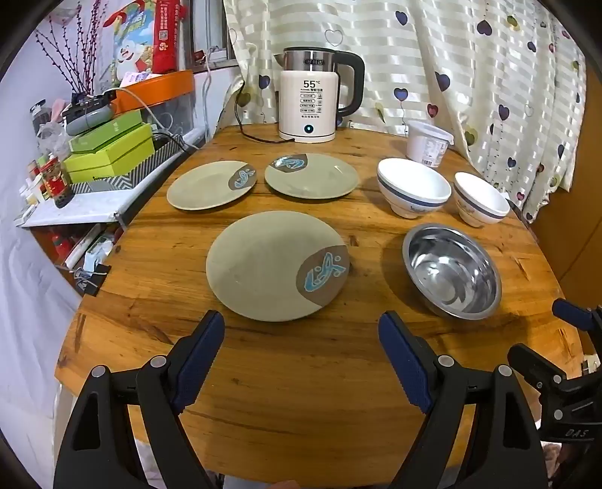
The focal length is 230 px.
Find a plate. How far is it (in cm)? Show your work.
Pixel: (277, 265)
Edges: (205, 266), (349, 266)
Apparent span = 349 - 205 = 144 px
True span ≈ 14.9 cm
Distance from the camera = focal length · true span / apparent span = 230 · 14.9 / 144 = 23.8 cm
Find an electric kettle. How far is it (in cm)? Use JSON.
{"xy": [310, 80], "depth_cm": 39.6}
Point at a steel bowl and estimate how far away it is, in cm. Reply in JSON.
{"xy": [454, 274], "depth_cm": 23.4}
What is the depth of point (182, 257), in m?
0.254
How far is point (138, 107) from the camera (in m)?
0.410
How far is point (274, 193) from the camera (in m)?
0.343
